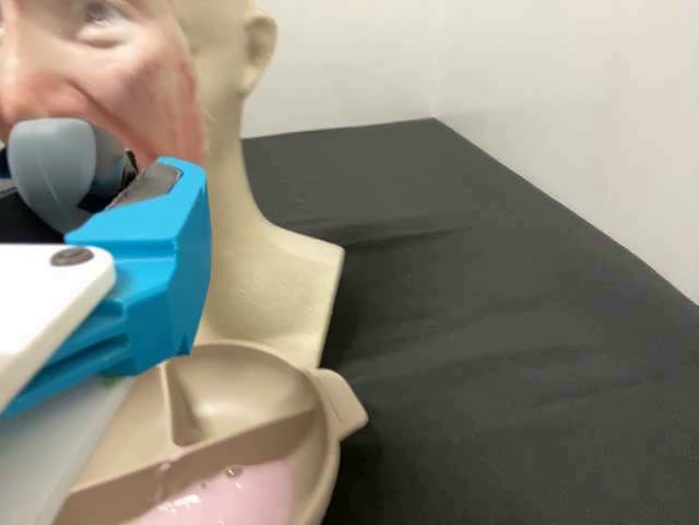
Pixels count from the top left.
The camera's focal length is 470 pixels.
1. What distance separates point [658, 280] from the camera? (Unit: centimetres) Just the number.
41.9
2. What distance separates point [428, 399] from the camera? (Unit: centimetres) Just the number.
32.4
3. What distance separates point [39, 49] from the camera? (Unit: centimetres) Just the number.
19.8
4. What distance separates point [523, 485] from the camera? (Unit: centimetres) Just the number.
26.9
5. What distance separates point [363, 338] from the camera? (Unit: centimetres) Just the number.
38.2
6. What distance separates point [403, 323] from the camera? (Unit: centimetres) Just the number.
39.5
